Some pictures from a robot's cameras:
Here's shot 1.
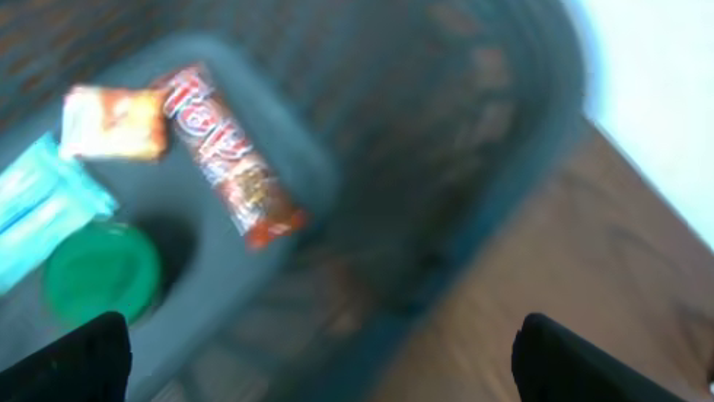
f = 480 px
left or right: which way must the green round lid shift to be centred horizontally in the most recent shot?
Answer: Right
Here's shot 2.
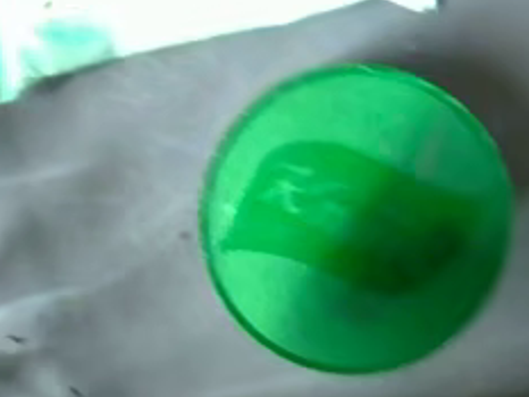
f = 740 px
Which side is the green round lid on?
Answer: Right
